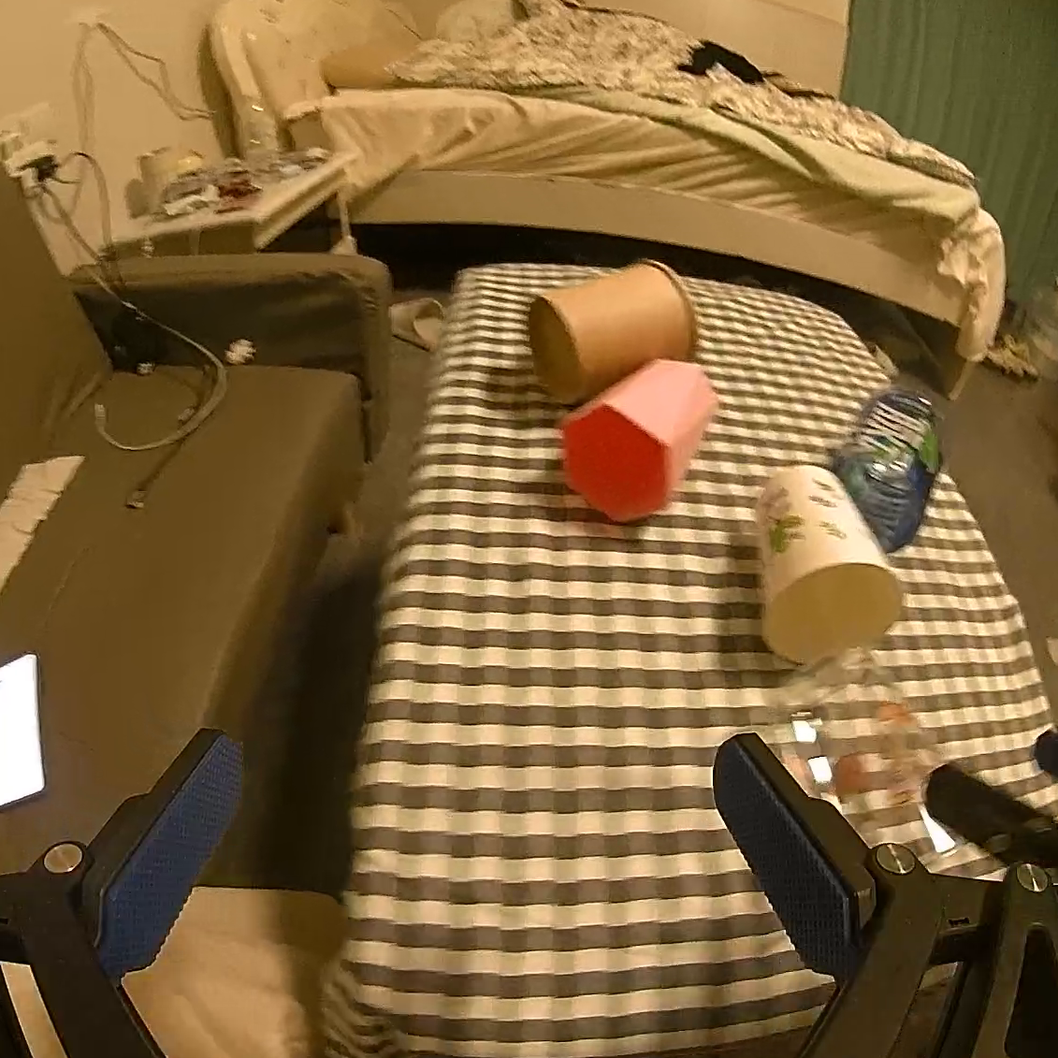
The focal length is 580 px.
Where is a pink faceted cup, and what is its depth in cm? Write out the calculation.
Position in the image: (634, 443)
Opposite edges: (609, 388), (675, 488)
Apparent span = √((675 − 609)² + (488 − 388)²) = 120 px
Physical span ≈ 5.9 cm
Depth = focal length × physical span / apparent span = 580 × 5.9 / 120 = 28.5 cm
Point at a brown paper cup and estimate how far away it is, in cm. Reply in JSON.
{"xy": [611, 331], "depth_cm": 30.9}
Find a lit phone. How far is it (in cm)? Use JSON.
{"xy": [14, 729], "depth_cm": 42.3}
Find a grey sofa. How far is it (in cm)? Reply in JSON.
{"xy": [78, 542], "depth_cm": 57.1}
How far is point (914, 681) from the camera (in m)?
0.237
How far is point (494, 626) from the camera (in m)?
0.266
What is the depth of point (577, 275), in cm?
48.4
